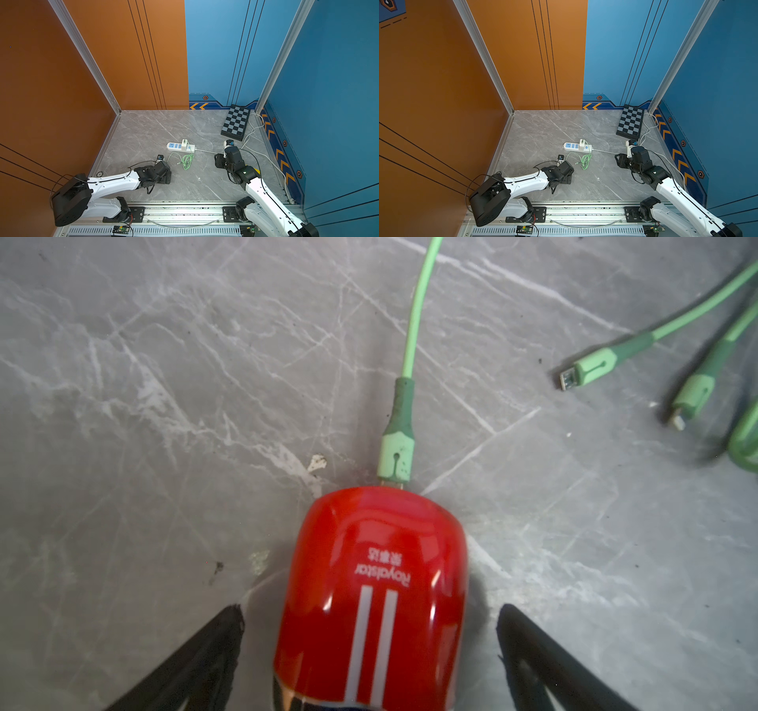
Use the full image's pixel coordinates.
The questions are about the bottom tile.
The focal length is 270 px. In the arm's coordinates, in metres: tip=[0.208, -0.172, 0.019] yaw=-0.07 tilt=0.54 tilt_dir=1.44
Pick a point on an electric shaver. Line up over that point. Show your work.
Electric shaver: at (376, 564)
Going straight down, the gripper lands at: (371, 619)
Error right in the image ~ 0.000 m
Error up in the image ~ 0.024 m
Image right, in the arm's axes = (cos(yaw), sin(yaw)) = (cos(-0.07), sin(-0.07)) = (0.998, -0.070)
Image up, in the arm's axes = (-sin(yaw), cos(yaw)) = (0.070, 0.998)
Move = error right * image right + error up * image up = 0.000 * (0.998, -0.070) + 0.024 * (0.070, 0.998) = (0.002, 0.024) m
Target = tip + move = (0.208, -0.172) + (0.002, 0.024) = (0.210, -0.148) m
Distance to move = sqrt(0.002**2 + 0.024**2) = 0.024 m
Lined up before the move (within 0.02 m)? 0.024 >= 0.02, so no
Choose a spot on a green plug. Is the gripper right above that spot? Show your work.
Green plug: at (395, 454)
Going straight down, the gripper lands at: (371, 619)
Error right in the image ~ 0.009 m
Error up in the image ~ 0.056 m
Image right, in the arm's axes = (cos(yaw), sin(yaw)) = (cos(-0.07), sin(-0.07)) = (0.998, -0.070)
Image up, in the arm's axes = (-sin(yaw), cos(yaw)) = (0.070, 0.998)
Move = error right * image right + error up * image up = 0.009 * (0.998, -0.070) + 0.056 * (0.070, 0.998) = (0.013, 0.055) m
Target = tip + move = (0.208, -0.172) + (0.013, 0.055) = (0.221, -0.117) m
Distance to move = sqrt(0.013**2 + 0.055**2) = 0.057 m
Lined up (within 0.02 m)? 0.057 >= 0.02, so no
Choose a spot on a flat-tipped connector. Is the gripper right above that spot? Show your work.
Flat-tipped connector: at (587, 369)
Going straight down, the gripper lands at: (371, 619)
Error right in the image ~ 0.082 m
Error up in the image ~ 0.086 m
Image right, in the arm's axes = (cos(yaw), sin(yaw)) = (cos(-0.07), sin(-0.07)) = (0.998, -0.070)
Image up, in the arm's axes = (-sin(yaw), cos(yaw)) = (0.070, 0.998)
Move = error right * image right + error up * image up = 0.082 * (0.998, -0.070) + 0.086 * (0.070, 0.998) = (0.088, 0.080) m
Target = tip + move = (0.208, -0.172) + (0.088, 0.080) = (0.296, -0.092) m
Distance to move = sqrt(0.088**2 + 0.080**2) = 0.119 m
Lined up (within 0.02 m)? 0.119 >= 0.02, so no
